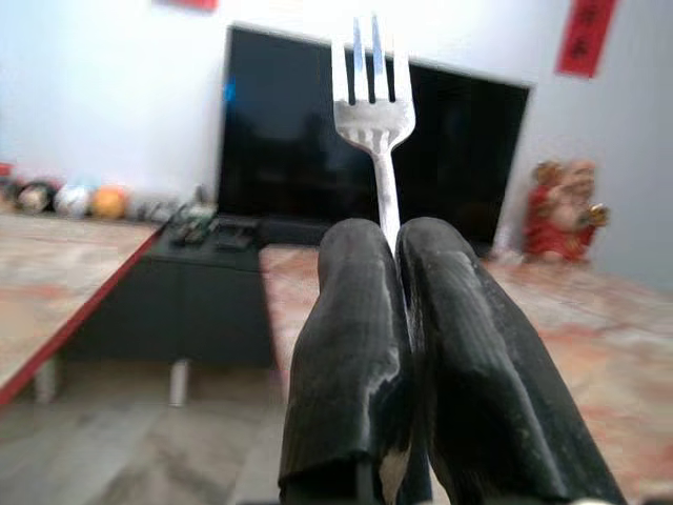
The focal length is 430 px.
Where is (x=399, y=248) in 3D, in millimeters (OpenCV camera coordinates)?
(14, 0, 93)

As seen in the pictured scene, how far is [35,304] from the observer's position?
0.458 metres

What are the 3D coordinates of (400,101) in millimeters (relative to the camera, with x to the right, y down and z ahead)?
(18, -43, 124)

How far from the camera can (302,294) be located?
0.630 metres

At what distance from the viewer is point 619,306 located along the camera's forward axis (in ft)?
2.937

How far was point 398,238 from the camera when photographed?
9.7 centimetres

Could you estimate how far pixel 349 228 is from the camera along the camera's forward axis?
9.0 centimetres

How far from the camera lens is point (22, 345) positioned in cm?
38.5

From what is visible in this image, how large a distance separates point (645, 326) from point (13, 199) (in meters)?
1.557

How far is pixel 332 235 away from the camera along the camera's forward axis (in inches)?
3.64

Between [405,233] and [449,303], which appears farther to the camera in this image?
[405,233]

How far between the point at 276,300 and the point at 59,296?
257 mm

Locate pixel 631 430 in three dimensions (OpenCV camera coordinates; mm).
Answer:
(298, 184, 429)

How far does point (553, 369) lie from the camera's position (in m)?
0.063

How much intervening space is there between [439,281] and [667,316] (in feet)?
3.573

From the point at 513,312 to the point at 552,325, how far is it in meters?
0.727

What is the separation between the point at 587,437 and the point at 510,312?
2.0 cm

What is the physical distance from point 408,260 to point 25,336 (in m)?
0.451

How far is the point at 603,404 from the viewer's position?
468 mm
